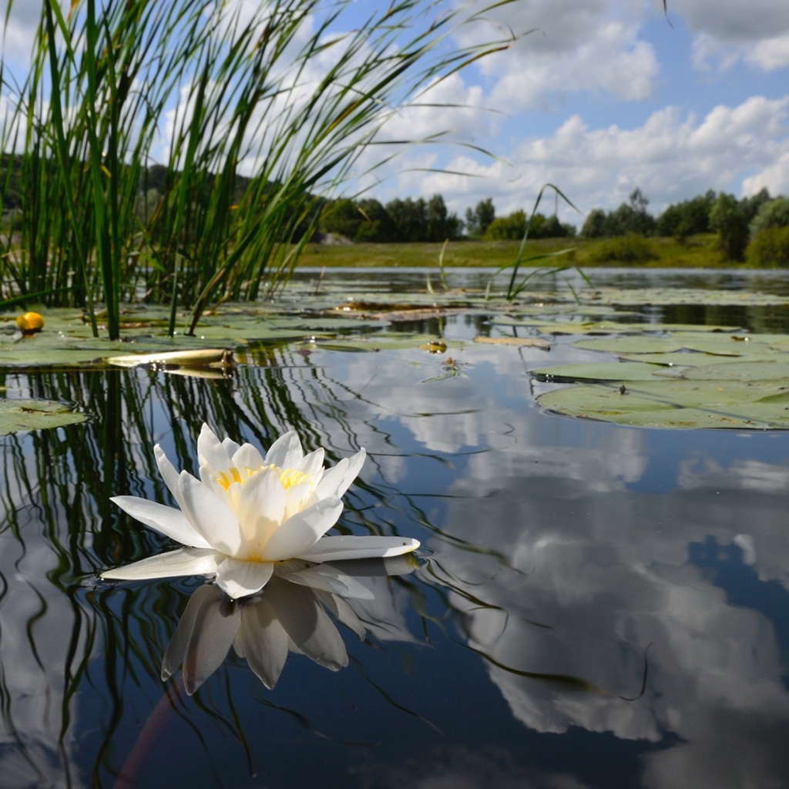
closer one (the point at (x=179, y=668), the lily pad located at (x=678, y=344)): The point at (x=179, y=668)
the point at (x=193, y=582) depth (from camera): 21.2 inches
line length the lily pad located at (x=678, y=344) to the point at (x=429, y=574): 23.2 inches
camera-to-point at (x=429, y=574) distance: 21.3 inches
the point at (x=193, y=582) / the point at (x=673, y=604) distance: 9.1 inches
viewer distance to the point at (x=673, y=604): 20.6 inches
